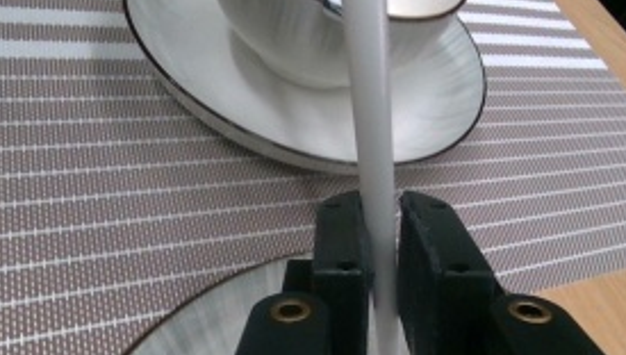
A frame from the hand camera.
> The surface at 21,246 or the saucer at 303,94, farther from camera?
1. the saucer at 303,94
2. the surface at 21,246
1
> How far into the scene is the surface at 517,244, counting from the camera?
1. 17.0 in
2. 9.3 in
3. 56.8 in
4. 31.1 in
2
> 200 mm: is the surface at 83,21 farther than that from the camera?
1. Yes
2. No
1
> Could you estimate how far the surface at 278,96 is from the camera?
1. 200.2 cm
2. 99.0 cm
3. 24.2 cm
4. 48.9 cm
3
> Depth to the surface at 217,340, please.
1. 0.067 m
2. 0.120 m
2
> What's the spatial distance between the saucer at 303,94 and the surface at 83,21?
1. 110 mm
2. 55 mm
1
